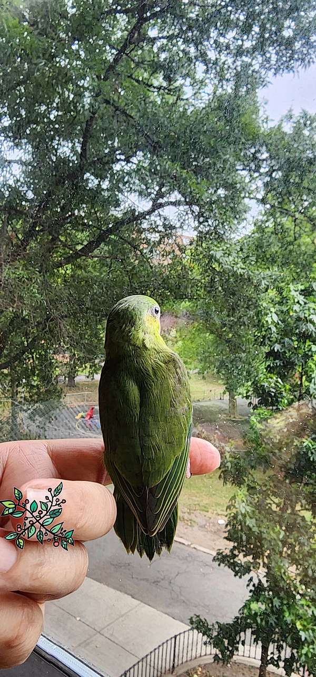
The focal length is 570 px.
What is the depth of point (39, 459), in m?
0.32
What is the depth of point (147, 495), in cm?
24.2
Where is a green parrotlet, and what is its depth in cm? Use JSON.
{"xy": [144, 425], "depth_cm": 24.9}
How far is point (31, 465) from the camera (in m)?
0.31
